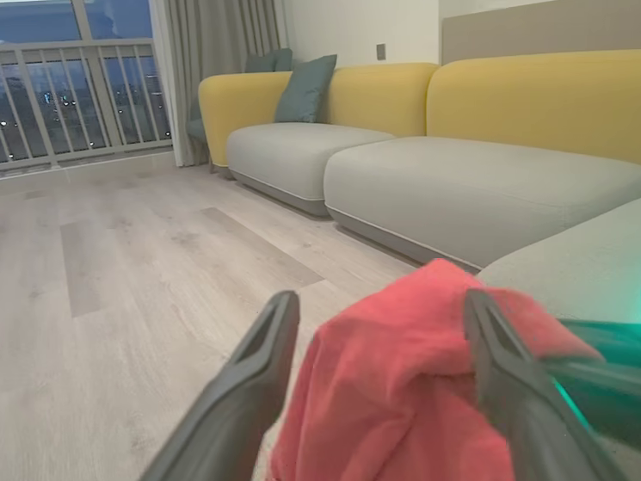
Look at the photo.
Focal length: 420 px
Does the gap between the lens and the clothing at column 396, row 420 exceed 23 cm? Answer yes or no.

No.

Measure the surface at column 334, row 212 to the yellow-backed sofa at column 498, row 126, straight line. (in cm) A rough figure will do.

80 cm

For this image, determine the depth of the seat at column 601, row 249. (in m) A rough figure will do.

0.60 m or so.

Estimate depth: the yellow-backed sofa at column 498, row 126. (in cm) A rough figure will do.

169 cm or so.

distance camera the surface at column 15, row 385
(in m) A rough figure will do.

Roughly 1.15 m.

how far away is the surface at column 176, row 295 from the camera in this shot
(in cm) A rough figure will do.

151 cm.

